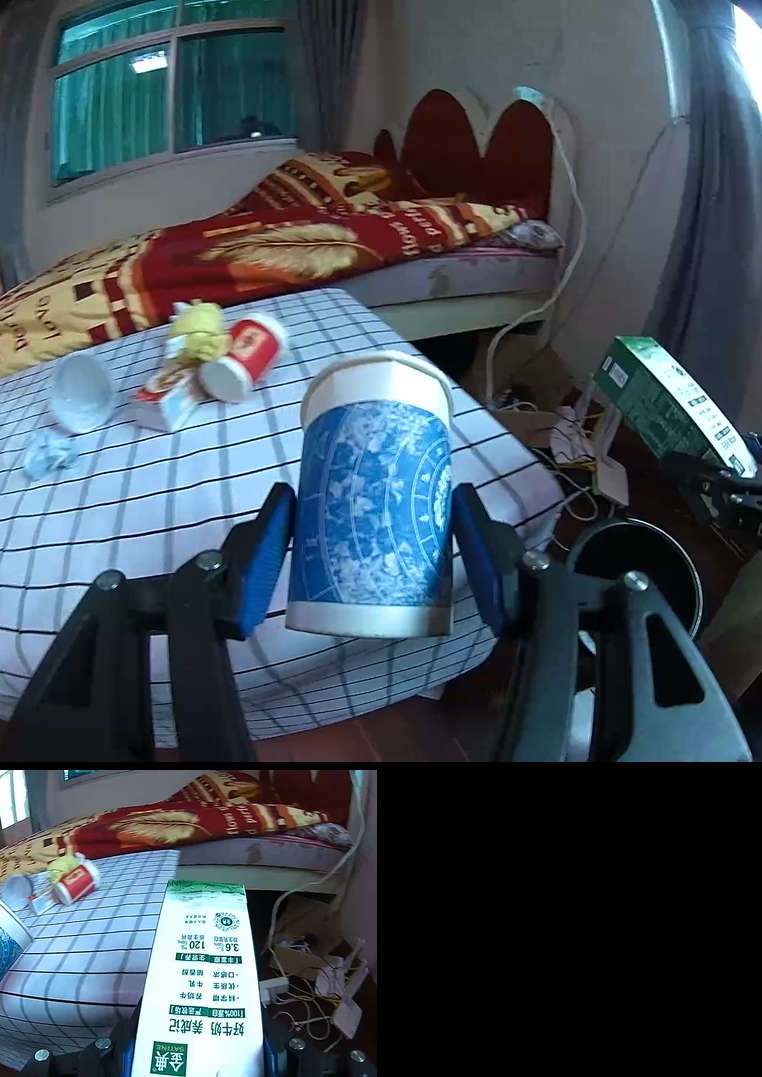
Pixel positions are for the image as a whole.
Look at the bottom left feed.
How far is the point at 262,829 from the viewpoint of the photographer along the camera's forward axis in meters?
0.644

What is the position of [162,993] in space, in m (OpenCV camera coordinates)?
(-0.012, 0.031, 0.091)

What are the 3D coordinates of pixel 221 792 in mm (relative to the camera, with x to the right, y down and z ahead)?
(202, -874, 1243)

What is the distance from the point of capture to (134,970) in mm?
223

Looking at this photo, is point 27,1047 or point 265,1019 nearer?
point 265,1019

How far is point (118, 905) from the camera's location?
1.155 ft

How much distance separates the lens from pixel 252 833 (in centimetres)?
65.0

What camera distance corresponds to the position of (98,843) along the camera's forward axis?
0.639 meters

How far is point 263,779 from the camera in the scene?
152.2 centimetres

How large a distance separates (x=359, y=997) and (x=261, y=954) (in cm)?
46.0

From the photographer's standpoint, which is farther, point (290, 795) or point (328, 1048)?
point (290, 795)

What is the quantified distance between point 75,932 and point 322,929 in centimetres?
93.0

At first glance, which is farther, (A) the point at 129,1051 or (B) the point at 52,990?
(B) the point at 52,990

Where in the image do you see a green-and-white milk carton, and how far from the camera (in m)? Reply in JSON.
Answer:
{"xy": [203, 984], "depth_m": 0.094}

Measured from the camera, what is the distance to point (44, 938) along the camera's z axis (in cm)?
29.1

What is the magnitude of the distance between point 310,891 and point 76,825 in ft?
3.537

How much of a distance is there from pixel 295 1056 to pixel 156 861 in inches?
21.34

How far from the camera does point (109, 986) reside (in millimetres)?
205
